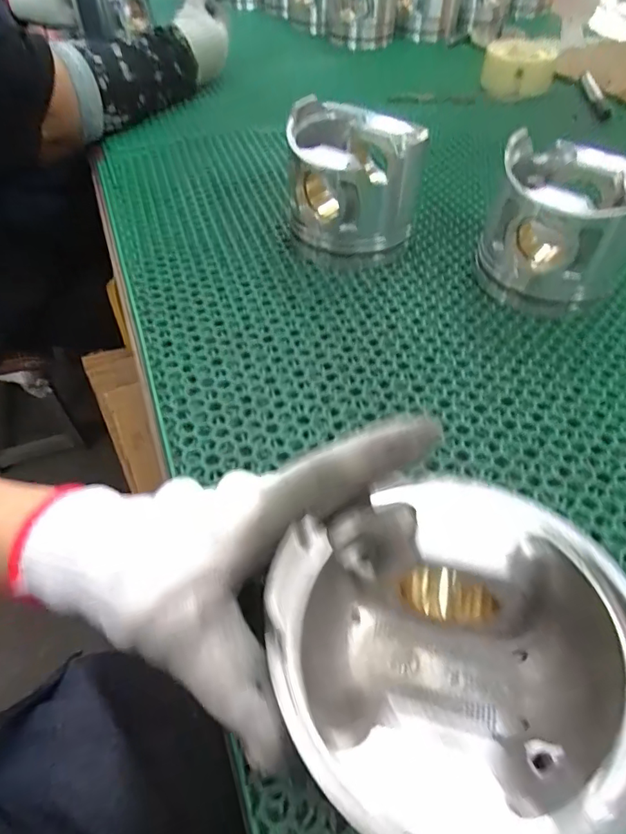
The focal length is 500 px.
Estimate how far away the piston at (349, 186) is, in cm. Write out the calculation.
Edge pixels: (349, 103), (349, 256)
Real size ≈ 13.1 cm
Apparent size = 256 − 103 = 153 px
Distance = focal length × real size / apparent size = 500 × 13.1 / 153 = 42.8 cm
